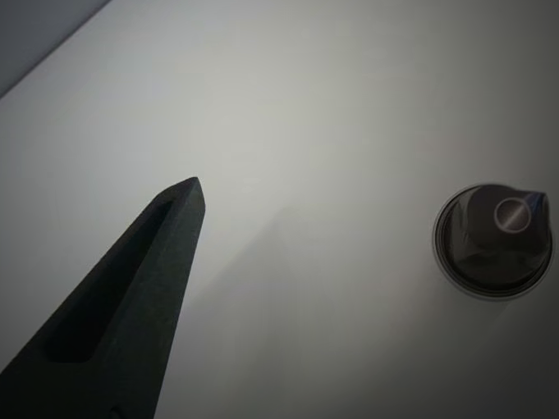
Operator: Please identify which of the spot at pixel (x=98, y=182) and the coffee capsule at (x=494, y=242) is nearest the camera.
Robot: The coffee capsule at (x=494, y=242)
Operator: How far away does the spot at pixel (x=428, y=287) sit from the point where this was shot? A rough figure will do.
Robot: 16 cm
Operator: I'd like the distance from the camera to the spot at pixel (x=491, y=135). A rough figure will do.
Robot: 17 cm
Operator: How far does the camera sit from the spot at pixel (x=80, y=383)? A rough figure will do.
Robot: 7 cm
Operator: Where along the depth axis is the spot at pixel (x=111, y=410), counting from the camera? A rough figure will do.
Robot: 8 cm
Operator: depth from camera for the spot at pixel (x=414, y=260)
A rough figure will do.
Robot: 16 cm
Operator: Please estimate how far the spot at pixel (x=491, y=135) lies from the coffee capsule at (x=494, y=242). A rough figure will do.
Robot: 5 cm
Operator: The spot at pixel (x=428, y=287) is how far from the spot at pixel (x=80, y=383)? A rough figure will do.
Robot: 11 cm
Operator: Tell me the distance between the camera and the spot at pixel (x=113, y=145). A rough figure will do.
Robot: 21 cm
